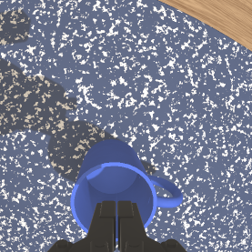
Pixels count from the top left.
<question>Is the gap between the camera and the surface at (248, 110) smaller than 7.4 inches? Format: JSON</question>
<answer>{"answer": false}</answer>
<question>What's the distance to the surface at (86, 71) from the camera position (inches)? Format: JSON</question>
<answer>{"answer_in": 12}</answer>
<question>Quick one: depth of the mug at (117, 184) (inches)? Format: JSON</question>
<answer>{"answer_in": 12}</answer>
<question>Tell me the distance from the viewpoint to the surface at (111, 73). (in inches) Format: JSON</question>
<answer>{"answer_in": 12}</answer>
<question>If you stretched a string from the surface at (232, 115) straight to the mug at (117, 184), how long would it be (inches)? Format: JSON</question>
<answer>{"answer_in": 7}</answer>
